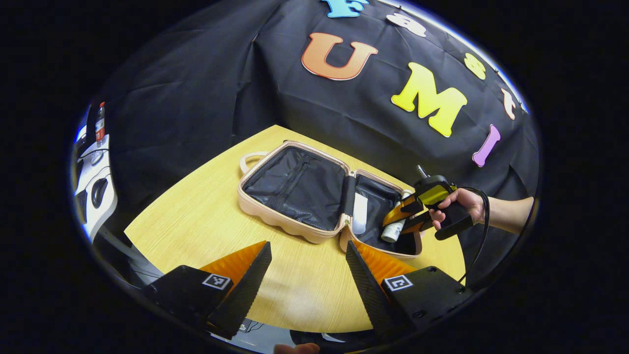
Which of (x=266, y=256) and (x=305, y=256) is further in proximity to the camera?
(x=305, y=256)

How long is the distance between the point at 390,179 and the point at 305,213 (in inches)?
21.74

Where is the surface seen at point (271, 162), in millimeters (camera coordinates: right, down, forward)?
(-100, -43, 361)

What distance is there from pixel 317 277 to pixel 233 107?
2.442ft

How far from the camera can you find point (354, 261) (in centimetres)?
11.1

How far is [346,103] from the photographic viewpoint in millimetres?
559

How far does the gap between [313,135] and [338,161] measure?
0.283 m

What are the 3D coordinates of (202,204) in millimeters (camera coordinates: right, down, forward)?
(-222, 58, 249)

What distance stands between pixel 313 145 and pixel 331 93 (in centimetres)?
26.7

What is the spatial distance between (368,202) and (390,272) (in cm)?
37.7

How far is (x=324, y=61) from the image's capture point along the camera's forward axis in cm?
45.9

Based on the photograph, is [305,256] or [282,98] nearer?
[305,256]

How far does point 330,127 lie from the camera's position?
64.3 cm

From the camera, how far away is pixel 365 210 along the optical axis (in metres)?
0.397

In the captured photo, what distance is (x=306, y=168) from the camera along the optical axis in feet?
1.359

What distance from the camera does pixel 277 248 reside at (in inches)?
9.93

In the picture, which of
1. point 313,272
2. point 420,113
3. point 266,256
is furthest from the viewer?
point 420,113

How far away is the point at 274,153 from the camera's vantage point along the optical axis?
1.244 feet

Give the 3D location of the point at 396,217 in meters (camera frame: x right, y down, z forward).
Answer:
(0.196, 0.104, 0.321)

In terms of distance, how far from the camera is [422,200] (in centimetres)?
26.3

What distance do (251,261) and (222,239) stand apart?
174 mm

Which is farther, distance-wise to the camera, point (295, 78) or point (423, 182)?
point (295, 78)

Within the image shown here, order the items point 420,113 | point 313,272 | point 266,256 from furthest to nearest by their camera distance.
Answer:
point 420,113
point 313,272
point 266,256
